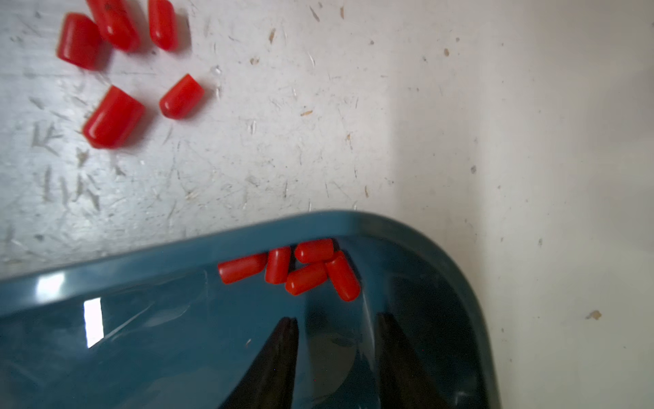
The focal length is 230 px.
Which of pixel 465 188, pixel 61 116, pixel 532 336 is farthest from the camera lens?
pixel 532 336

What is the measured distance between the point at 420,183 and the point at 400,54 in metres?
0.072

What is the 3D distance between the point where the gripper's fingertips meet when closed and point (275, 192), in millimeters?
65

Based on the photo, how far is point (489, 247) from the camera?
15.9cm

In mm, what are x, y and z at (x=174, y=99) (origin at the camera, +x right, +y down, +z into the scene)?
(-64, -39, 94)

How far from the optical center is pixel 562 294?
0.604 ft

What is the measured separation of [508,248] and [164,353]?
8.55 inches

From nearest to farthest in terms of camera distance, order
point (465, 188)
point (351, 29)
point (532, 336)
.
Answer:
point (351, 29), point (465, 188), point (532, 336)

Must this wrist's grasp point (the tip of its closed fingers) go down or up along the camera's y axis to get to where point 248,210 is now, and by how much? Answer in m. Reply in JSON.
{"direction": "up", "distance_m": 0.047}

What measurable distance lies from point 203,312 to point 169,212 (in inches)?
1.92

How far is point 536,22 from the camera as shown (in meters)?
0.169

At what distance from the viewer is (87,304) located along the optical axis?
9.8 cm

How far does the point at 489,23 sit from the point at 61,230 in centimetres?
25.6

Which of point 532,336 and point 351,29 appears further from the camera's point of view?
point 532,336

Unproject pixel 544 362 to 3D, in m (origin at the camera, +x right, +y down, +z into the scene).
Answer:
(0.169, 0.119, 0.180)

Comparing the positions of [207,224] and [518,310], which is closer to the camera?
[207,224]

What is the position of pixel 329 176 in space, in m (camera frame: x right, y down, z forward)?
(0.000, -0.013, 0.123)

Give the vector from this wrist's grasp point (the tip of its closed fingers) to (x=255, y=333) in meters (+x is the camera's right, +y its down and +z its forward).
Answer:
(-0.039, 0.014, 0.026)

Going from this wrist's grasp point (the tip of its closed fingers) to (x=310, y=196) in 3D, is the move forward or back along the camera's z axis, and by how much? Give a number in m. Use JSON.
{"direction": "forward", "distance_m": 0.025}

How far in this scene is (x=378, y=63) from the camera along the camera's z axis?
0.130 m

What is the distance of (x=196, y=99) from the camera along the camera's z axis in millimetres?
99

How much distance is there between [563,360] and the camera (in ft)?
0.615

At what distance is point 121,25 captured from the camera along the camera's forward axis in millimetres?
89

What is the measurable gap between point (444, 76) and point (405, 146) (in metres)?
0.051

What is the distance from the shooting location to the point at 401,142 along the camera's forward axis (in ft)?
0.445

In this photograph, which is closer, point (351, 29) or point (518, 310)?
point (351, 29)

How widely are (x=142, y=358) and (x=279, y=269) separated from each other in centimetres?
7.4
